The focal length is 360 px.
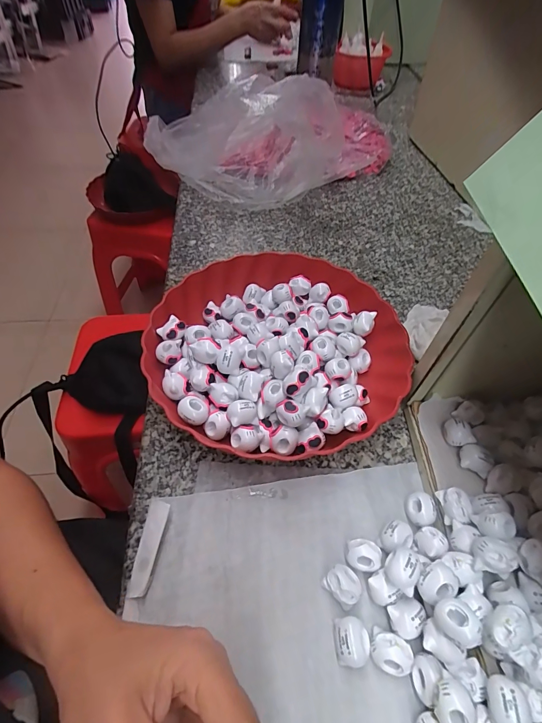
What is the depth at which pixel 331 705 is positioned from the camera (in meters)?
0.220

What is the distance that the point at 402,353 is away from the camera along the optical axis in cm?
35.1

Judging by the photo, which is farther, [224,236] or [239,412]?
[224,236]

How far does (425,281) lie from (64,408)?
25.37 inches

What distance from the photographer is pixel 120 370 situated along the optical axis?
0.631 m

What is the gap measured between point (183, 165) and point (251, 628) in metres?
0.640

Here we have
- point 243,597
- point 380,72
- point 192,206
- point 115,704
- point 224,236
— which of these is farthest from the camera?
point 380,72

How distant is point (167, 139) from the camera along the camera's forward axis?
622 millimetres

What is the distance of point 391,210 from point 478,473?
1.585 ft

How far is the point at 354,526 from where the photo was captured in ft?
0.936

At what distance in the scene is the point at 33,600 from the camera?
0.204 meters

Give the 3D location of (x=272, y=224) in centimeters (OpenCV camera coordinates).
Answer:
(0.2, -21.8, 57.1)

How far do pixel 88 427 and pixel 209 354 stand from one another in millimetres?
426

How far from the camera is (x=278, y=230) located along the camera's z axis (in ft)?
1.844

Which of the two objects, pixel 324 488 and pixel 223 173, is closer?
pixel 324 488

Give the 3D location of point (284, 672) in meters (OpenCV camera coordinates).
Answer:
(0.008, 0.196, 0.226)

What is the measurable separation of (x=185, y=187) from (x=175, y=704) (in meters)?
0.669

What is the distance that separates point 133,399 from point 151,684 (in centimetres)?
51.1

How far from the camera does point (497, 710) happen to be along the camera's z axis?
0.643 ft

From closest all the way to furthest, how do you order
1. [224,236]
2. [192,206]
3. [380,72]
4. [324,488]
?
[324,488]
[224,236]
[192,206]
[380,72]

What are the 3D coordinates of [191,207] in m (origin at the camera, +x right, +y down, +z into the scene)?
(-0.134, -0.258, 0.602)

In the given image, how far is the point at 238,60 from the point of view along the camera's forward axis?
171.7 centimetres

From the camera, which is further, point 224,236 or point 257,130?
point 257,130
